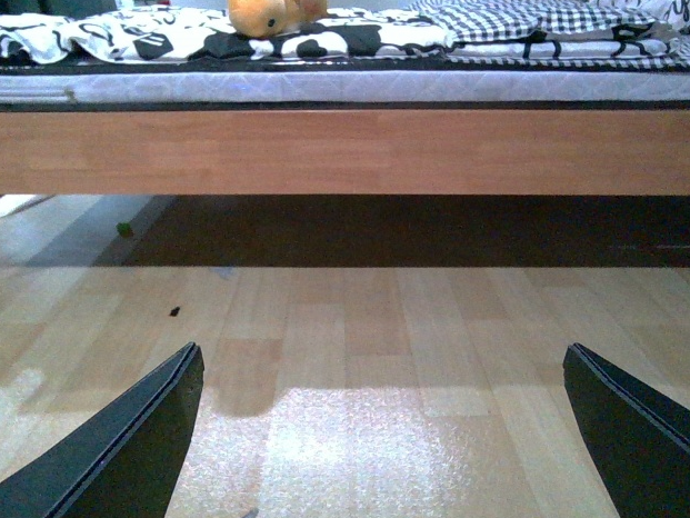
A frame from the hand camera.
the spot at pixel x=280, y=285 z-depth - 108.5 centimeters.
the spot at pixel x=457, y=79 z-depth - 83.3 centimeters.
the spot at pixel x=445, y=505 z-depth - 61.4 centimeters.
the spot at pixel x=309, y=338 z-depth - 92.0 centimeters.
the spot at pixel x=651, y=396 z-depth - 8.1 centimeters.
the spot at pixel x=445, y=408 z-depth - 77.8 centimeters.
